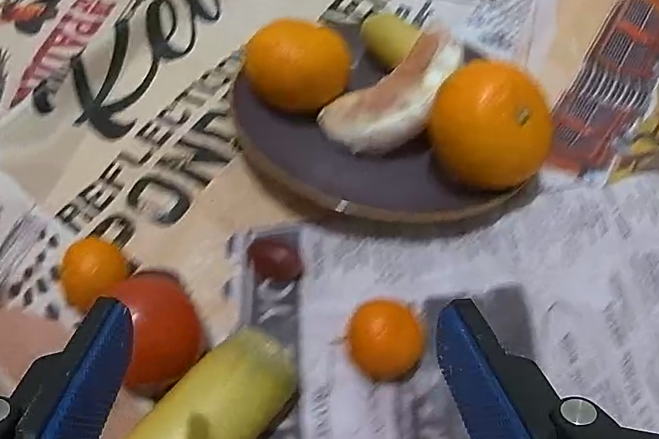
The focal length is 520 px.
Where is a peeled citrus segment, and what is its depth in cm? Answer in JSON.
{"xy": [377, 118], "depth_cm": 28.4}
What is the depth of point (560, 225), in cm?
25.4
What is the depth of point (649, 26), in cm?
36.0
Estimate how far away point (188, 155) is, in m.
0.308
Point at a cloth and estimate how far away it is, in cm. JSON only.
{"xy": [98, 69], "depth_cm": 36.0}
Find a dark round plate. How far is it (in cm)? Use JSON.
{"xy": [401, 186], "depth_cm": 27.4}
